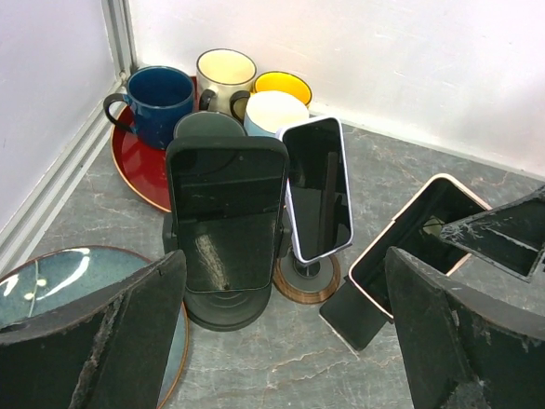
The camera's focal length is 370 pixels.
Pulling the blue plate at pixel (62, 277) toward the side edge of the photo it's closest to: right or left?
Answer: Left
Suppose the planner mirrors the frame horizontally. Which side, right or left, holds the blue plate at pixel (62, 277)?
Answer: Right
